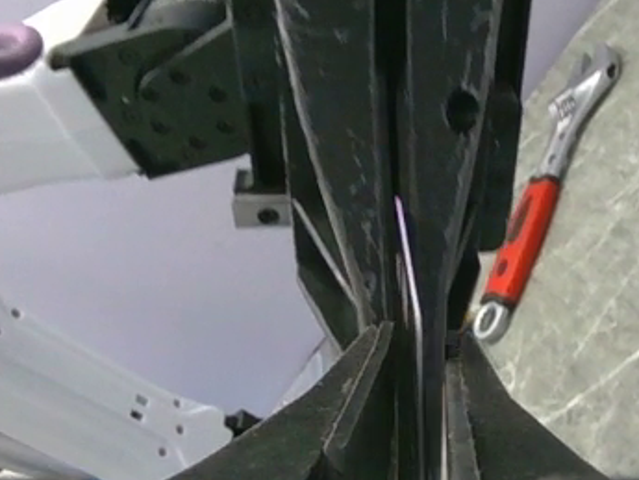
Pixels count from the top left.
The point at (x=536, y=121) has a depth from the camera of 68.3 cm.
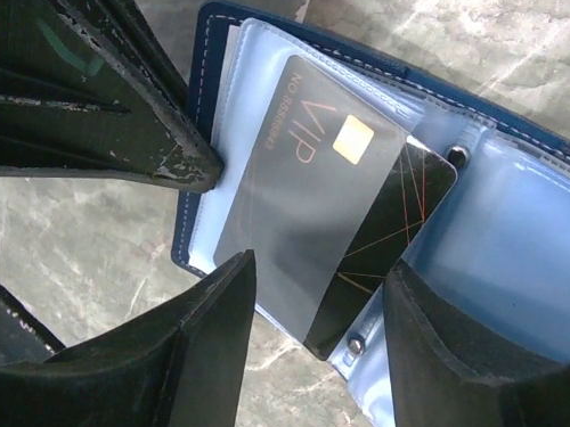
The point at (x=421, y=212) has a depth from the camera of 12.2 cm.
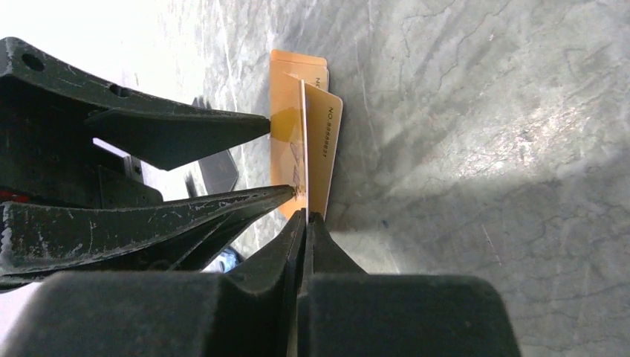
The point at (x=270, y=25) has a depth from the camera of 18.4 cm.
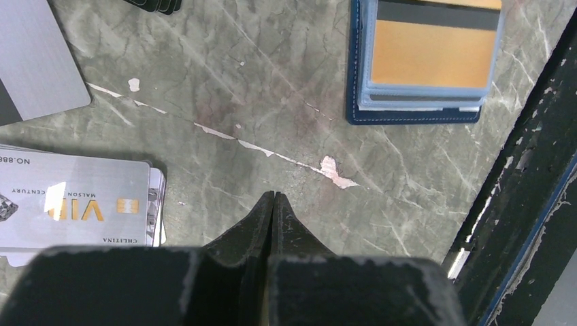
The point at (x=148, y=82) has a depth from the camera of 16.2 cm.
